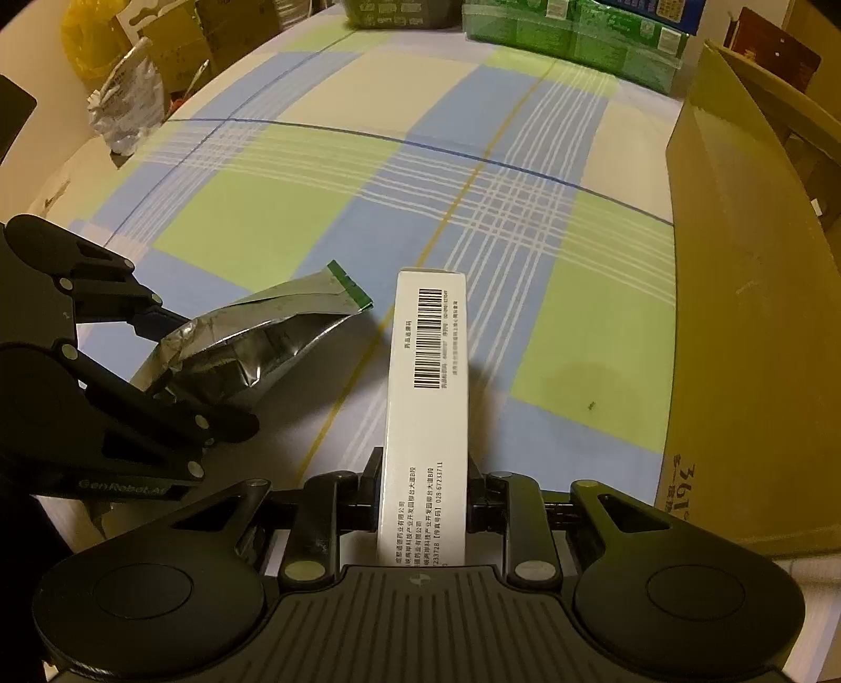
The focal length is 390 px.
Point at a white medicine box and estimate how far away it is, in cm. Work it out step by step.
Position in the image: (426, 399)
Edges: (386, 416), (468, 420)
Size in pixels = √((468 − 386)² + (420 − 416)²) = 82 px
Physical size ≈ 2.1 cm
Depth = focal length × physical size ÷ size in pixels = 390 × 2.1 ÷ 82 = 10.0 cm
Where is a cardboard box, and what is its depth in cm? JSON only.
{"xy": [746, 326], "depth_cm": 11.6}
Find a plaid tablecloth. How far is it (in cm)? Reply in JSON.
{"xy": [295, 221], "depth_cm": 25.1}
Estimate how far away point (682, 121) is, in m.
0.218
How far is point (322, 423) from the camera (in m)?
0.191
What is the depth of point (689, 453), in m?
0.141
